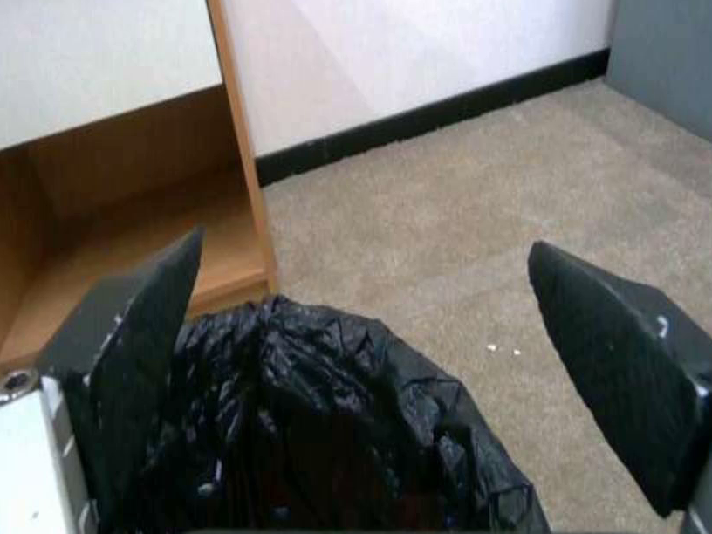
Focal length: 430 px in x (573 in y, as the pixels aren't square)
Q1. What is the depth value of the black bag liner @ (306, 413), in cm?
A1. Depth: 23.2 centimeters.

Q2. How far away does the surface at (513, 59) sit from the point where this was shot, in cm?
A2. 96.7 centimeters, roughly.

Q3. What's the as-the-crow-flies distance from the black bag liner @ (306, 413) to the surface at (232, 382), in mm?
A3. I'd say 47 millimeters.

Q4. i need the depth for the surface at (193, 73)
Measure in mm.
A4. I'd say 467 millimeters.

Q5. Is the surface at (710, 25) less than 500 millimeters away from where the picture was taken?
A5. no

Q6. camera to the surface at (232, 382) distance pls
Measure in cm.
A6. 24.3 centimeters, roughly.

